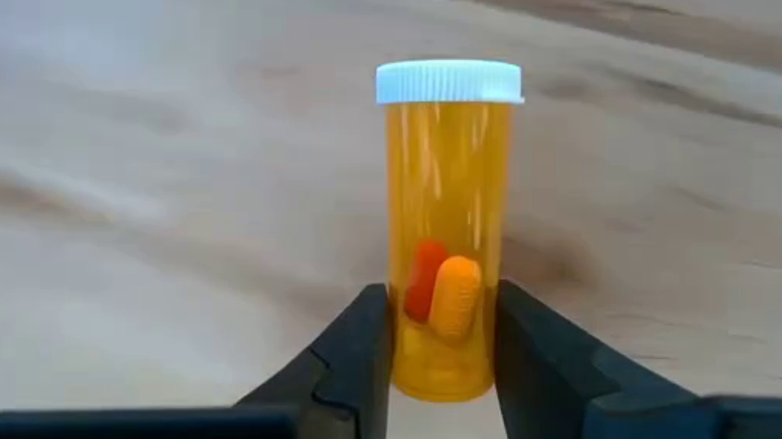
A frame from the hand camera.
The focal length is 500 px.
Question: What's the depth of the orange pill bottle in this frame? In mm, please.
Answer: 86

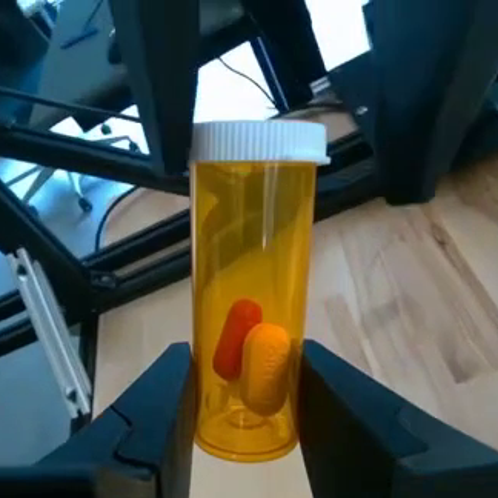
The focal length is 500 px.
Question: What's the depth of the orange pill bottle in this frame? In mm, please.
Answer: 88

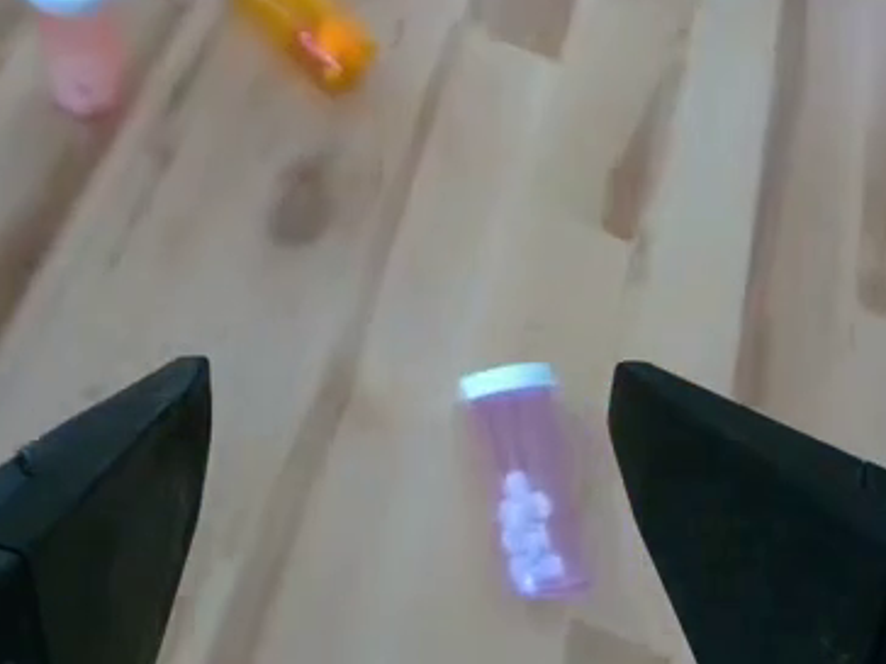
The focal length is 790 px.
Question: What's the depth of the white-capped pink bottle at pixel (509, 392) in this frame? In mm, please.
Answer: 254

